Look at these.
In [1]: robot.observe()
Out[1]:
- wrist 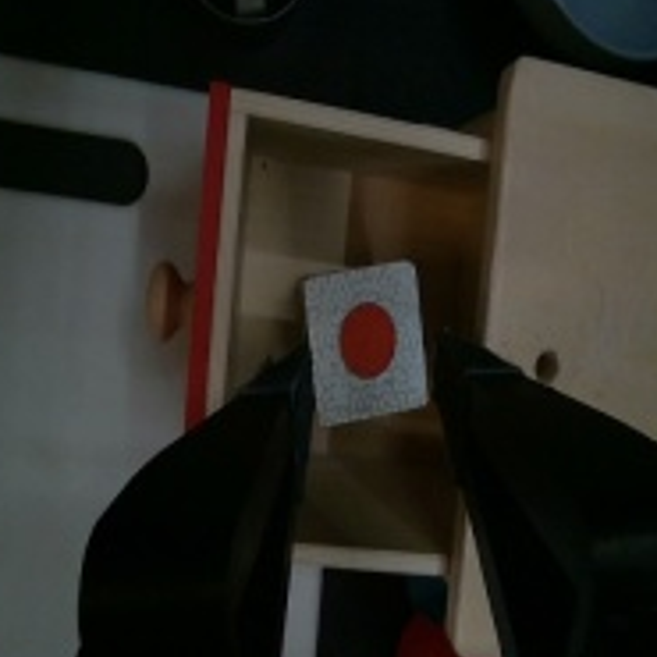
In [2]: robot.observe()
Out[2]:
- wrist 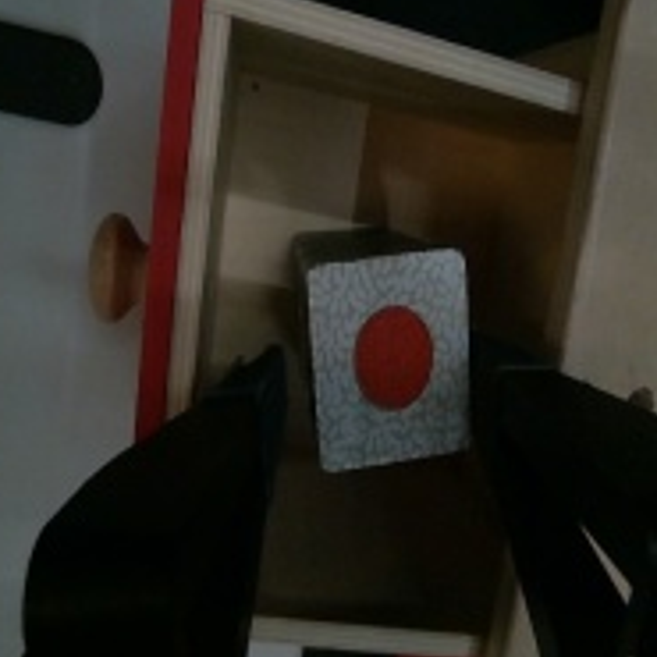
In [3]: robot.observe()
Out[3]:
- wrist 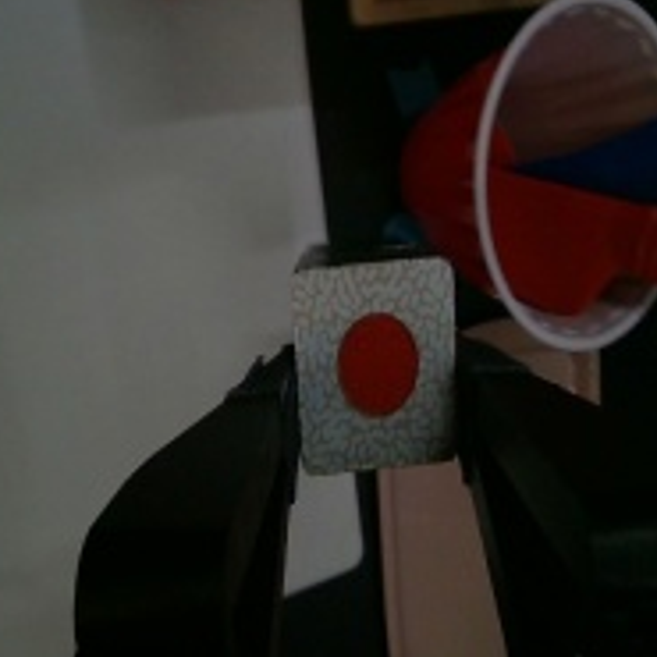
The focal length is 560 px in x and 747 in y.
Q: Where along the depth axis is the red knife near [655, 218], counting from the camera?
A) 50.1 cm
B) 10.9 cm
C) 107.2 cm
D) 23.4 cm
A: D
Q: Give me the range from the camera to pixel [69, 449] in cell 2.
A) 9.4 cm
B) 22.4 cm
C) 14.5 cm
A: B
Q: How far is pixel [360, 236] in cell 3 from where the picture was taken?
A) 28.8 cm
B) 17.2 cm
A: A
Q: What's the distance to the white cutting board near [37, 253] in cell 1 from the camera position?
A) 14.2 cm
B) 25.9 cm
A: B
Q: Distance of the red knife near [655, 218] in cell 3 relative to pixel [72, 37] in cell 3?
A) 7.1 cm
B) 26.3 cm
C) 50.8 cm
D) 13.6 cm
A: B
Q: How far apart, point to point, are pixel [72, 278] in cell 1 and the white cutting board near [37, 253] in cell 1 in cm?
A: 1.8 cm
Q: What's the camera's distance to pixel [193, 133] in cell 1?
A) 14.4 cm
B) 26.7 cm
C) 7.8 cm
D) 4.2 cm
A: B
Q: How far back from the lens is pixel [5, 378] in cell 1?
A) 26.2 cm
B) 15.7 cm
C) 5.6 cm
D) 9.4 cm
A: A
